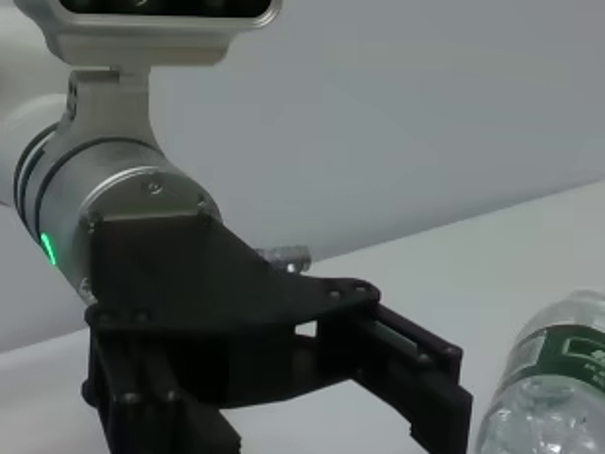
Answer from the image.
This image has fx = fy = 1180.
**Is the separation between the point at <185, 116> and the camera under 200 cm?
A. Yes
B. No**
A

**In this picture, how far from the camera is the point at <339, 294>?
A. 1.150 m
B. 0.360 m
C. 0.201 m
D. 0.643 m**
B

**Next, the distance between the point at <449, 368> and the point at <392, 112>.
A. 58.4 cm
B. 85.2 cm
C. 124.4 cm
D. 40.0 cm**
A

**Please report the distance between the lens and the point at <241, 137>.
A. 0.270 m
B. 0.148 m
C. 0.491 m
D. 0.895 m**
D

